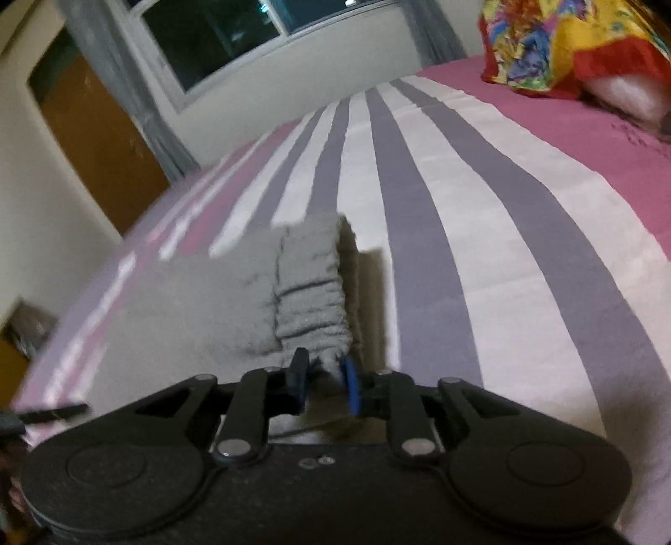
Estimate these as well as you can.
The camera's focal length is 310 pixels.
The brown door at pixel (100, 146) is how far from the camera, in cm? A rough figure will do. About 176 cm from the camera.
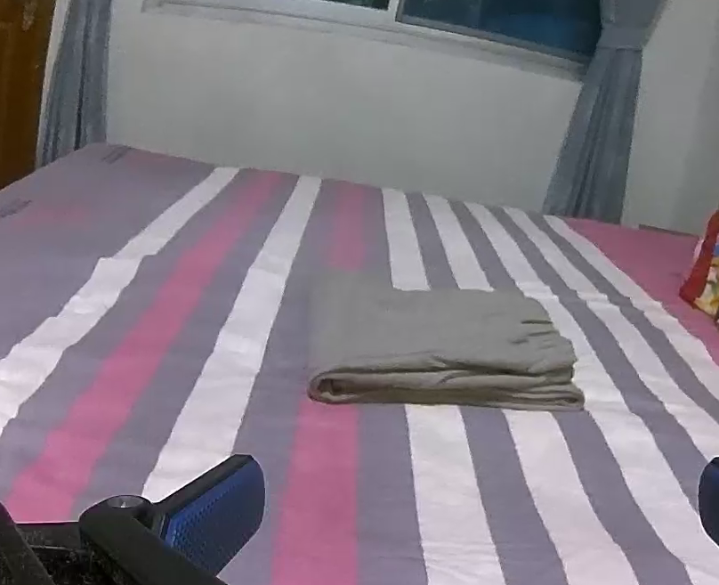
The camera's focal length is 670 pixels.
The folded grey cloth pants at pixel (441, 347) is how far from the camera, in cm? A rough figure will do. About 69 cm from the camera.
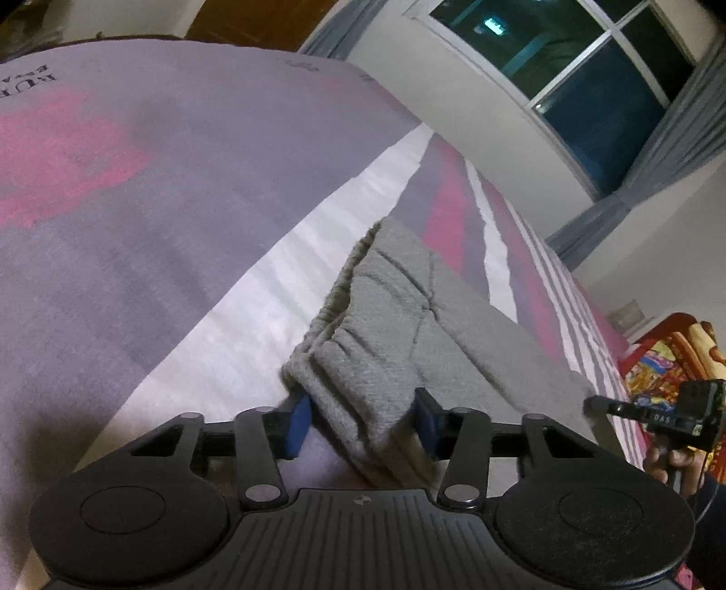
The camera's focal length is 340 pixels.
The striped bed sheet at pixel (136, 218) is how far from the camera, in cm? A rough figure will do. About 12 cm from the camera.
